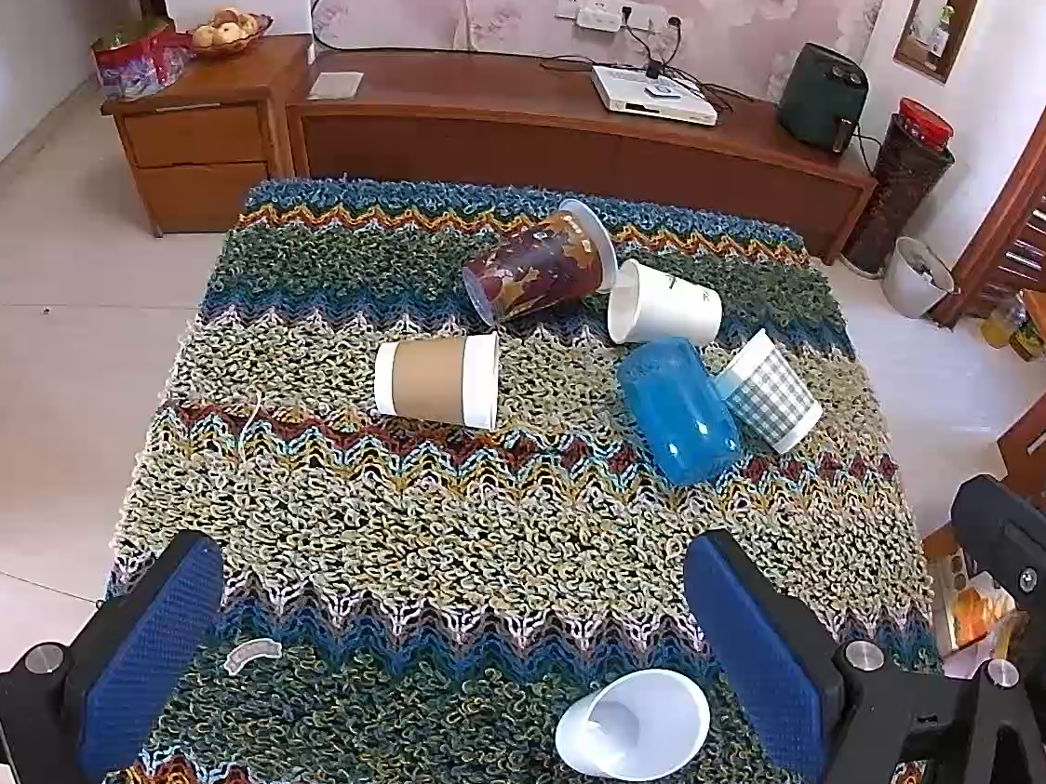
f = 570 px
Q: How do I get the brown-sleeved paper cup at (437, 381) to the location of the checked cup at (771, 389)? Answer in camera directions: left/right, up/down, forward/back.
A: 25.6 centimeters to the right, 0.6 centimeters down, 0.4 centimeters forward
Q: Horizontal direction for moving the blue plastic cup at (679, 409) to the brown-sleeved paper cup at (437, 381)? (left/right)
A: left
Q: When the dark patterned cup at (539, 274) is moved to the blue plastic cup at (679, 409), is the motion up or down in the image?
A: down
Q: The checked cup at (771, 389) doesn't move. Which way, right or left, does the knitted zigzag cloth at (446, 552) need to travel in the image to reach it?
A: right
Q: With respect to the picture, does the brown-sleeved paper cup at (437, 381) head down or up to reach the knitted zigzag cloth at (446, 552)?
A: down
